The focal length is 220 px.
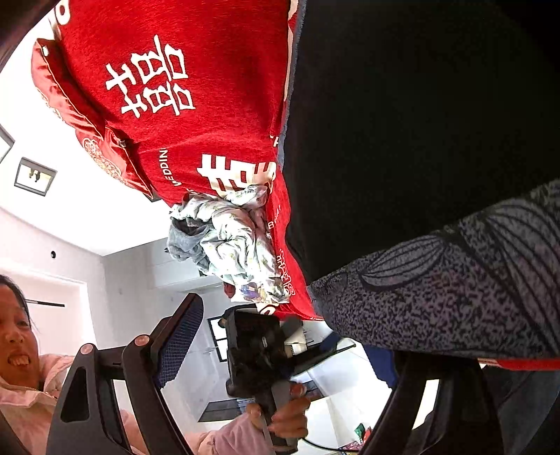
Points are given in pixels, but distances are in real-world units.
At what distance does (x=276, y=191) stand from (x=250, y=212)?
18.3 centimetres

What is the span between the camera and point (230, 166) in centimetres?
70.3

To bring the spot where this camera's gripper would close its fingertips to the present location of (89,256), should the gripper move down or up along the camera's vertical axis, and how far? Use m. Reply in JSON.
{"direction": "down", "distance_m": 0.167}

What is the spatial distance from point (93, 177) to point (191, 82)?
114.0 centimetres

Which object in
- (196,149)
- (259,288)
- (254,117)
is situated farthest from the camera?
(259,288)

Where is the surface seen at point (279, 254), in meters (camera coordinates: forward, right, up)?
(0.791, 0.019, -0.059)

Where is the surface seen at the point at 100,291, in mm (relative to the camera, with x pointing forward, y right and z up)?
(1879, -2048, -625)

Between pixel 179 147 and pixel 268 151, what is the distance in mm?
301

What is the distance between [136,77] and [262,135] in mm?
381

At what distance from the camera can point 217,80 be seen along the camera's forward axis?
339mm

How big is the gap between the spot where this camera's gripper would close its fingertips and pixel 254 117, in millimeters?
467

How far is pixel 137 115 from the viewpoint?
0.444 metres

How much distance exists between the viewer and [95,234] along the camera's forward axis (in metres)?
1.584

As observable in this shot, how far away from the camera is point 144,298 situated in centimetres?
274.2

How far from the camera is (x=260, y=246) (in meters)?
0.823

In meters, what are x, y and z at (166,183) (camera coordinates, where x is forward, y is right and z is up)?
(0.795, -0.446, 0.228)

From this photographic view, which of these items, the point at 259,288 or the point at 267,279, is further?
the point at 259,288

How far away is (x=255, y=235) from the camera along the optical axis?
825 mm

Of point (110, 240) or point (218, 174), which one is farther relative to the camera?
point (110, 240)

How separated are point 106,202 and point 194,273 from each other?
1.979 meters

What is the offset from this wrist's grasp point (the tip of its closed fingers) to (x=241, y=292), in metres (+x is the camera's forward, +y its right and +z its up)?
(1.076, -0.192, -0.273)

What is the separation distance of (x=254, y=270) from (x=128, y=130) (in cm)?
69.7

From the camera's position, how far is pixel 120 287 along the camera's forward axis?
2.289m

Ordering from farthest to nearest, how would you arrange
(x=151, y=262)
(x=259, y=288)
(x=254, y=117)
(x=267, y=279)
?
1. (x=151, y=262)
2. (x=259, y=288)
3. (x=267, y=279)
4. (x=254, y=117)

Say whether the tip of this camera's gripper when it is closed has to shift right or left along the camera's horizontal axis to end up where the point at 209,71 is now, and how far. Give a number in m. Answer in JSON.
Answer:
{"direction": "left", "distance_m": 0.128}

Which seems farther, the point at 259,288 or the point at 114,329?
the point at 114,329

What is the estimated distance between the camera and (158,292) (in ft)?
10.353
